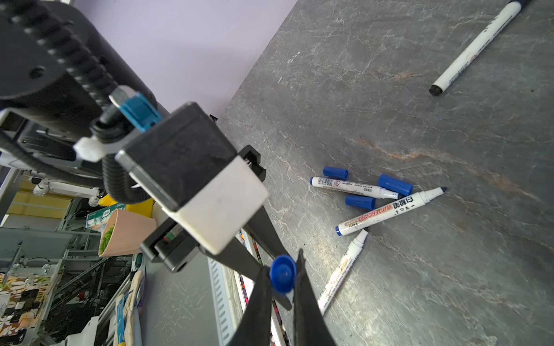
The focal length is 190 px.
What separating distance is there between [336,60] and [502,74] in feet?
0.745

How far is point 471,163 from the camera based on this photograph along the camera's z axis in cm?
19.5

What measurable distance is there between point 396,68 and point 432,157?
138 millimetres

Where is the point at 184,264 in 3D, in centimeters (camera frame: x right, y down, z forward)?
(-7.2, 6.9, 14.5)

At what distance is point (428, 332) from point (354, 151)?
0.197 m

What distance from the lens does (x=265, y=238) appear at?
5.79 inches

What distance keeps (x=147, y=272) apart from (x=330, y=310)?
639 millimetres

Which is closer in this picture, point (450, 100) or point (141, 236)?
point (450, 100)

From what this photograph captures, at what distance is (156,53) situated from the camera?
0.520 metres

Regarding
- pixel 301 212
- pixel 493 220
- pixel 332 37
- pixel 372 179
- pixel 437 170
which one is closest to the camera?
pixel 493 220

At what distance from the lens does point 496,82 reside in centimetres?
20.0

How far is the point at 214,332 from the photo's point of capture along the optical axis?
0.355 metres

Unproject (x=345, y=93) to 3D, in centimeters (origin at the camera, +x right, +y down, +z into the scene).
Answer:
(10.8, -11.5, 32.5)

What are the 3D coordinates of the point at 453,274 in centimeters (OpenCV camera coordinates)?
(16.0, 9.4, 18.0)

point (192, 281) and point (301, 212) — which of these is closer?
point (301, 212)

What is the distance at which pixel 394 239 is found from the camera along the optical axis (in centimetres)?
21.8

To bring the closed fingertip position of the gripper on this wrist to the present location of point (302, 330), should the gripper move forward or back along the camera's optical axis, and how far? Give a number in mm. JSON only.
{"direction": "back", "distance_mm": 36}

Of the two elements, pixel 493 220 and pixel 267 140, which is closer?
pixel 493 220

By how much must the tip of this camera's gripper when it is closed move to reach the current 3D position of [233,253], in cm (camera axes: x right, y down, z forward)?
(-3.1, 0.6, 4.0)

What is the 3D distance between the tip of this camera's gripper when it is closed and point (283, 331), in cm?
24.6

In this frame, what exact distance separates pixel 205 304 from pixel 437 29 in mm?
579

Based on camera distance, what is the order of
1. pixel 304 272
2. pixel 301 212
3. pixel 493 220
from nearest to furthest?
1. pixel 304 272
2. pixel 493 220
3. pixel 301 212

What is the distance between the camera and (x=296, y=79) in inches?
16.74

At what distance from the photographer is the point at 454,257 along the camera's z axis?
0.600 feet

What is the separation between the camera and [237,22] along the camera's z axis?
0.534 m

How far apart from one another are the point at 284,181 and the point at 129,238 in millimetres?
569

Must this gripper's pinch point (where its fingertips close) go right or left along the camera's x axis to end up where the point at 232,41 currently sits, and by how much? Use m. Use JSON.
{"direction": "left", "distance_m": 0.138}
